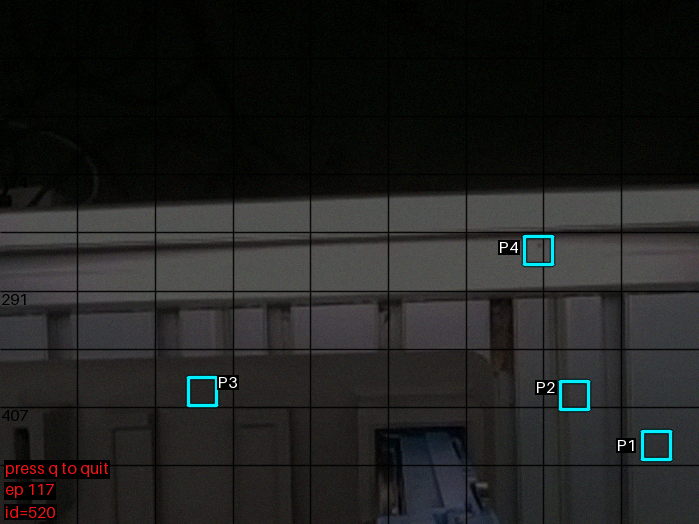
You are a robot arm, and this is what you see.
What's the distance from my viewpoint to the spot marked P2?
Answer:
11.0in
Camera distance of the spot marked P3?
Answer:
10.8in
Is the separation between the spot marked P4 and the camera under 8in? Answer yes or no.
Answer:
no
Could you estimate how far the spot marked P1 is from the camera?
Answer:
10.9in
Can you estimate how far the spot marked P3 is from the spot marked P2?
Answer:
5.2in
